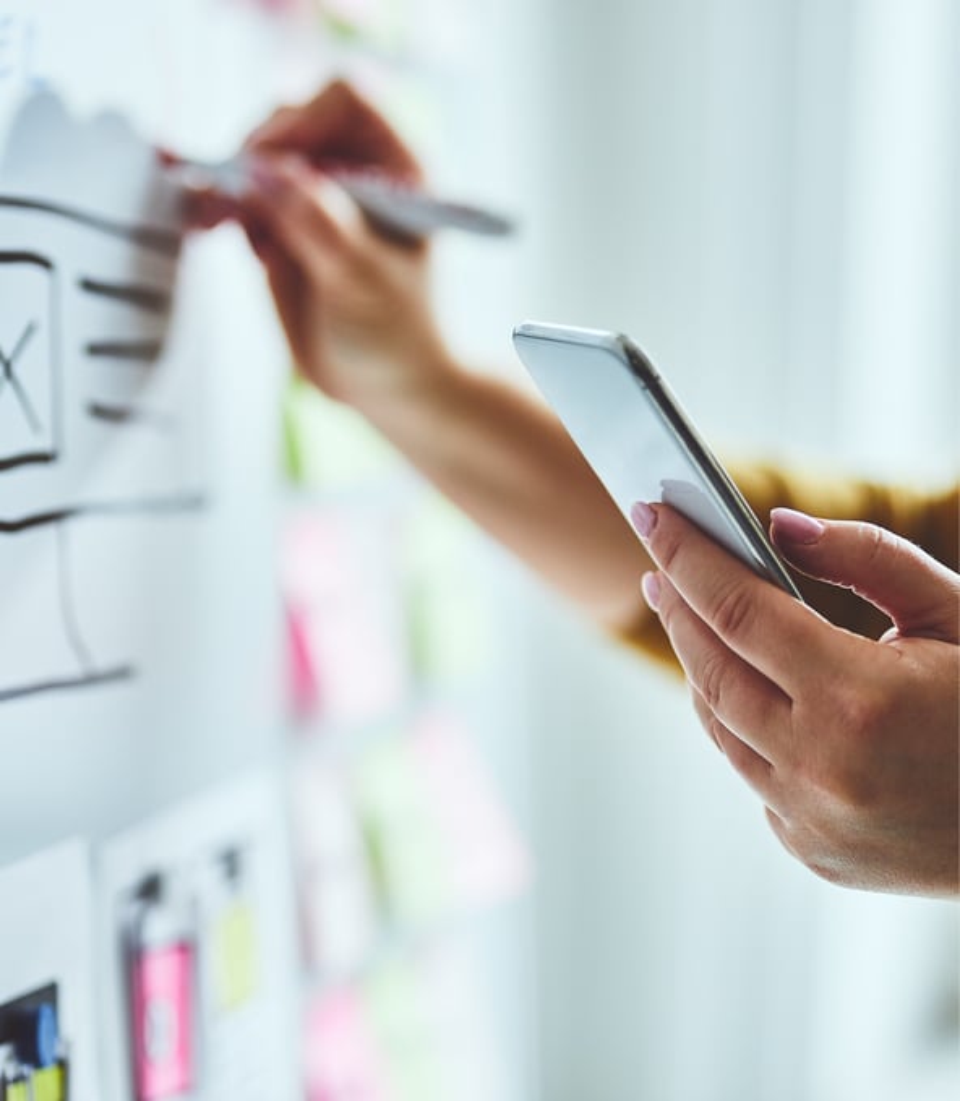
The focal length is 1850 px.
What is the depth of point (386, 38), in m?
0.729
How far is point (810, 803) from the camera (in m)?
0.409
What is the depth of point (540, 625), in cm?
90.7
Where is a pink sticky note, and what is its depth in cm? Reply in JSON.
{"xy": [346, 616], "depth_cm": 72.9}
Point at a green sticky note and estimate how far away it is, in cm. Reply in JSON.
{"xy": [402, 837], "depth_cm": 73.2}
